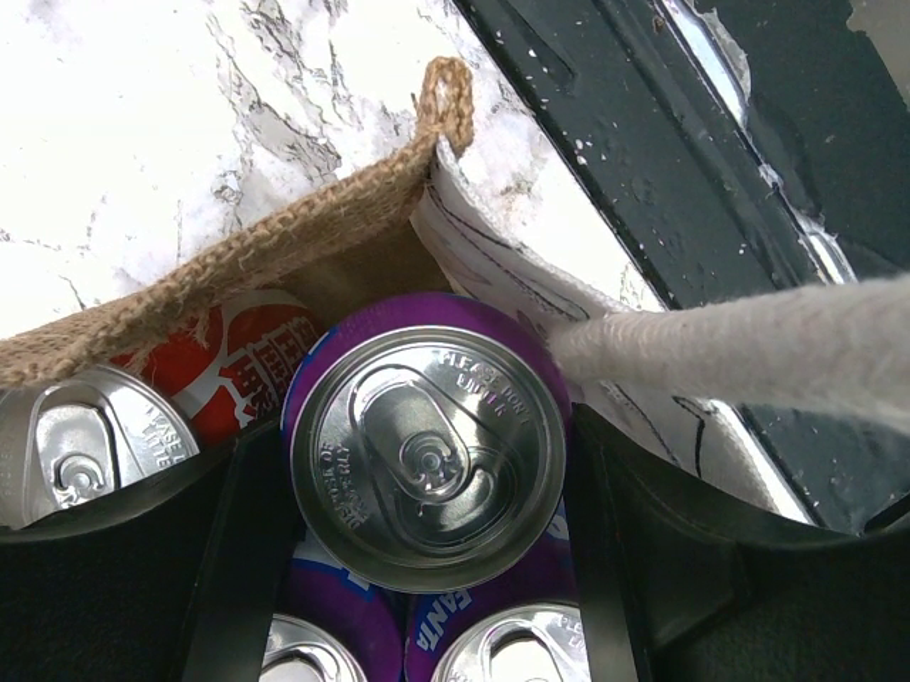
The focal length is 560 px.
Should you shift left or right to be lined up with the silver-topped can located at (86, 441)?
Left
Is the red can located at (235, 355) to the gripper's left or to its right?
Left
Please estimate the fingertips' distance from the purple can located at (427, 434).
1.5 in
